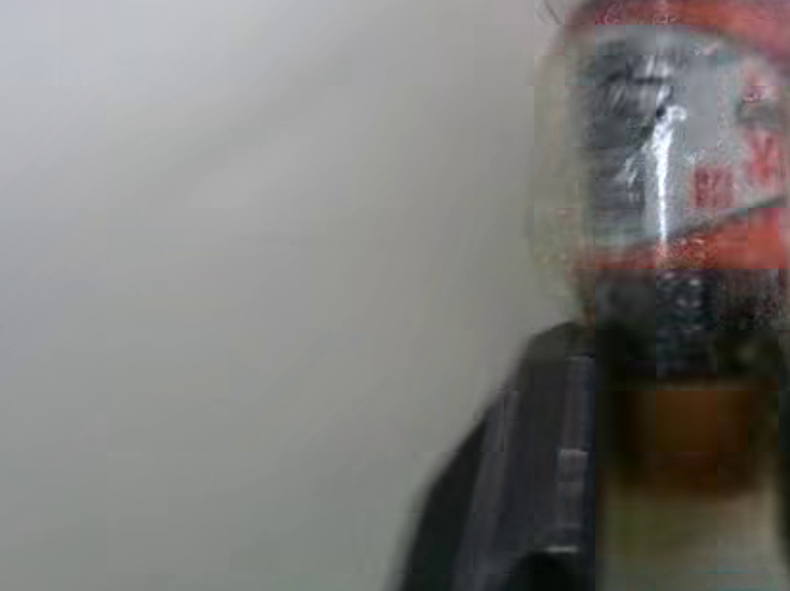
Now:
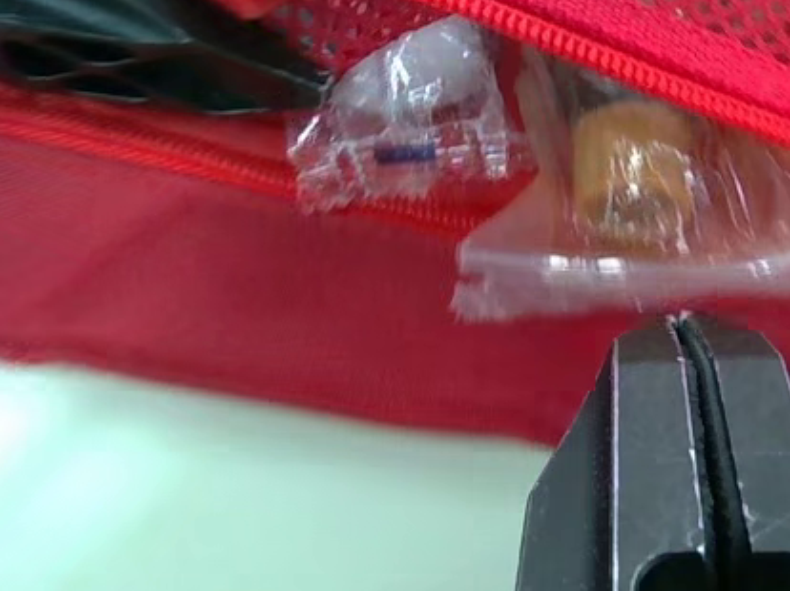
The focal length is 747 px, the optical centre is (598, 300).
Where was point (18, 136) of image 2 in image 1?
out of view
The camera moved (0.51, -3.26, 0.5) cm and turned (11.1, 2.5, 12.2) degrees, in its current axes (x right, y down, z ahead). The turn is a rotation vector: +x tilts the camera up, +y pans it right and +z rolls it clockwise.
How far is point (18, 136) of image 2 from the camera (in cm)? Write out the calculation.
Same point in image 1: out of view, so can't triangulate
Depth by eye ≈ 11.8 cm
